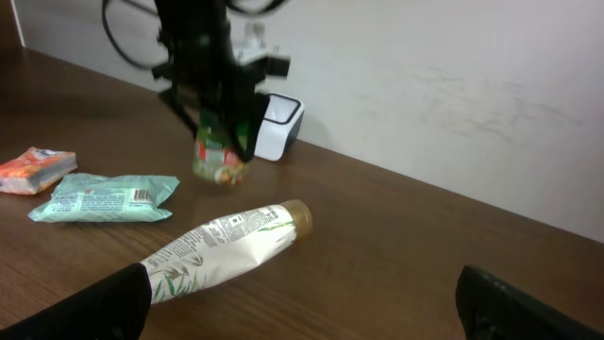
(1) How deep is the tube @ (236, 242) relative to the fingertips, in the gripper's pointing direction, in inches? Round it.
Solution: About 7 inches
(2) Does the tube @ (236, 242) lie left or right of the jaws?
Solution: Left
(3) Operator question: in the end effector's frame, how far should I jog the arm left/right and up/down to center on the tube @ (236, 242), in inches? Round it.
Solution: 2 inches left, 5 inches down
